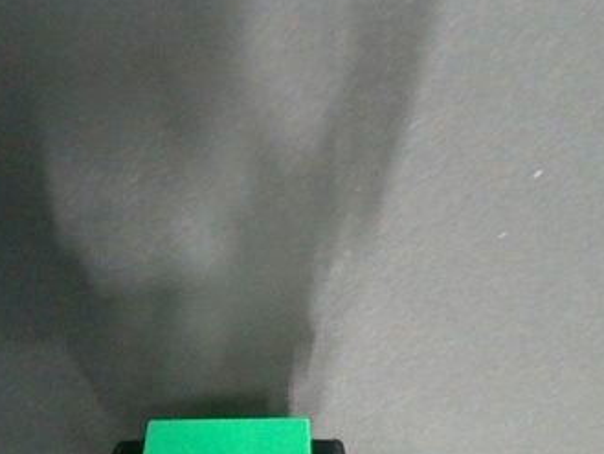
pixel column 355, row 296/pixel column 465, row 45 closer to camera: pixel column 465, row 45
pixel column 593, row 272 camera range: 6.8 inches
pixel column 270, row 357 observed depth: 6.8 inches
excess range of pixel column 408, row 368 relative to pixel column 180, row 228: 1.2 inches
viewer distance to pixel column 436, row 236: 6.4 inches
